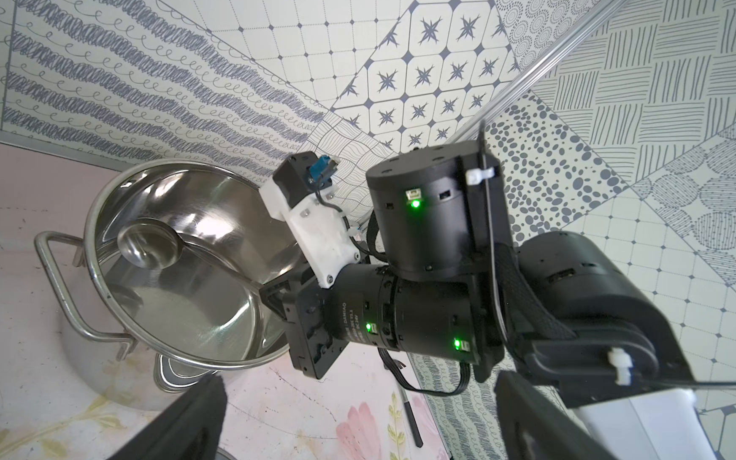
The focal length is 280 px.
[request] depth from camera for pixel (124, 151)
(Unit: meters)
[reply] 0.482
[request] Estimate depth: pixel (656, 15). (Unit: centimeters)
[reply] 61.5
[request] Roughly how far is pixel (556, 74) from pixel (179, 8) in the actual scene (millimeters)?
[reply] 805
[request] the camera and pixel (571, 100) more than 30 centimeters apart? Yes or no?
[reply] yes
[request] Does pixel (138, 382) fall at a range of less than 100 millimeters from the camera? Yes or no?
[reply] no
